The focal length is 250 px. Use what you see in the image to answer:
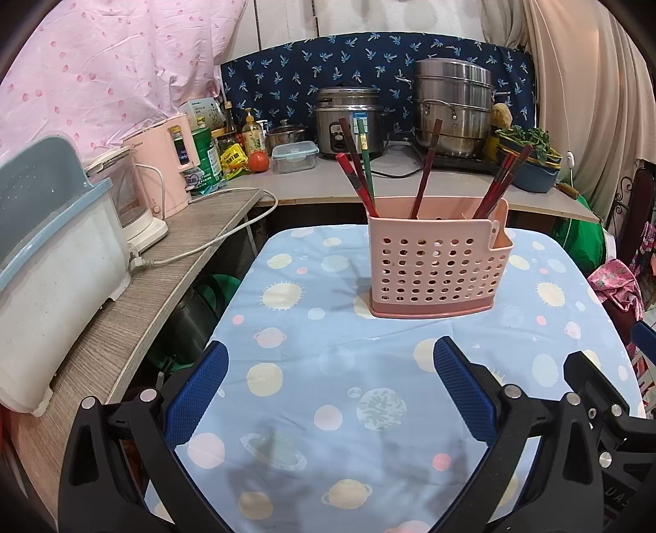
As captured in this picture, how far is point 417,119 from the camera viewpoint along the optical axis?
2.269 feet

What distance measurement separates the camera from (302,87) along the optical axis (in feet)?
2.945

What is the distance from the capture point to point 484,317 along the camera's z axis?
29.7 cm

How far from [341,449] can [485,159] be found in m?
0.871

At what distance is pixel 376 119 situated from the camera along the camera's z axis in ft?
2.449

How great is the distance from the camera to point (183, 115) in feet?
1.515

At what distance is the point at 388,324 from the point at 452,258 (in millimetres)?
120

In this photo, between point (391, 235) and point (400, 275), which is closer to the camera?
point (391, 235)

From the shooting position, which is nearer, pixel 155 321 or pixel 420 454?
pixel 420 454

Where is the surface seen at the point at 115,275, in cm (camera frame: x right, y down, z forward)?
(-33.9, 1.5, 29.4)

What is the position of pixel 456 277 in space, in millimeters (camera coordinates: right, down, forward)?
(153, 14, 275)

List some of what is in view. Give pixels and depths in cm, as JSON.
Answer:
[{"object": "pink perforated utensil holder", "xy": [437, 263], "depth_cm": 27.0}, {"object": "steel steamer pot", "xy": [453, 107], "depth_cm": 55.5}, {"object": "pink kettle", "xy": [172, 164], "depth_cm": 51.0}, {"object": "lidded plastic box", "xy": [295, 156], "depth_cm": 72.2}, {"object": "tomato", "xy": [258, 161], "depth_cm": 78.5}, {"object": "blue planet-print cloth", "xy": [320, 394], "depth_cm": 25.2}]

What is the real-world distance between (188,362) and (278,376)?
14.14 inches

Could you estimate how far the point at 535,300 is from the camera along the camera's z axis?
29.8cm

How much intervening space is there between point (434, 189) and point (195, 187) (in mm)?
691

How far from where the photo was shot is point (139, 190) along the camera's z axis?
449mm

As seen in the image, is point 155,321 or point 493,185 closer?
point 493,185

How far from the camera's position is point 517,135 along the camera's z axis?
0.515 meters
